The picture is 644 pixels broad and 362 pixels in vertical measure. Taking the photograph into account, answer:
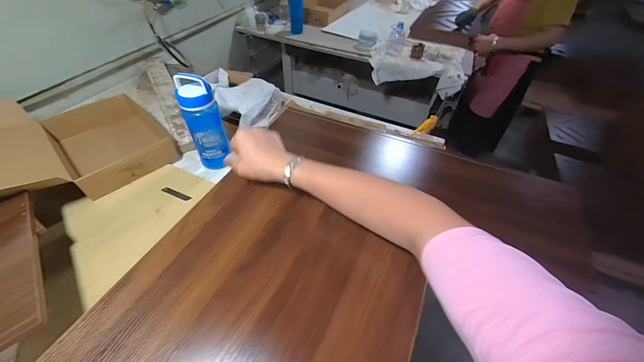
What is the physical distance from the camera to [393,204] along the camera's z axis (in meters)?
0.32

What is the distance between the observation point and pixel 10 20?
90.6 centimetres

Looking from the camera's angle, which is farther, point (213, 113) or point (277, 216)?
point (213, 113)

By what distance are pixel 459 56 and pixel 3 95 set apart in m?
1.93

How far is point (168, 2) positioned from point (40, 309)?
4.224 ft

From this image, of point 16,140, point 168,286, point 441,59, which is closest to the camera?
point 168,286

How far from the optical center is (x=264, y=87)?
1012 mm

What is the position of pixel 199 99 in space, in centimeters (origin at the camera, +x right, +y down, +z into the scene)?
(-32.1, -21.4, 71.0)

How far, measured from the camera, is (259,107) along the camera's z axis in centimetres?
97.2

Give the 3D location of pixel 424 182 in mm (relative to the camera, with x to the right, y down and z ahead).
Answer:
(340, 3, 897)

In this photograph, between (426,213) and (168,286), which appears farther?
(168,286)

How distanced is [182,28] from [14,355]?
1354mm

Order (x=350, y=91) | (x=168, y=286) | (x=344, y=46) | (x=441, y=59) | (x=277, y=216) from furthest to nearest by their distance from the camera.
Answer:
(x=350, y=91) > (x=344, y=46) > (x=441, y=59) > (x=277, y=216) > (x=168, y=286)

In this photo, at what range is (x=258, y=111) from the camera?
97.7 cm

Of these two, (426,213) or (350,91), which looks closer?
(426,213)

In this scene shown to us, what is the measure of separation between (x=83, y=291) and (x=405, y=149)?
3.119 feet

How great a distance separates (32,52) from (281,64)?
1397mm

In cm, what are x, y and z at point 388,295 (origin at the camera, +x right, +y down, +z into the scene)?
(8.3, 14.3, 33.8)

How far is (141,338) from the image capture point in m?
0.30

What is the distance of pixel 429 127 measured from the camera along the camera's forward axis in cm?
101.8

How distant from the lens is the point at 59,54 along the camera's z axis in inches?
39.68

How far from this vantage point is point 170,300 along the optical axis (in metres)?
0.33

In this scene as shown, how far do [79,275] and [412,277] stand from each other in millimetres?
727
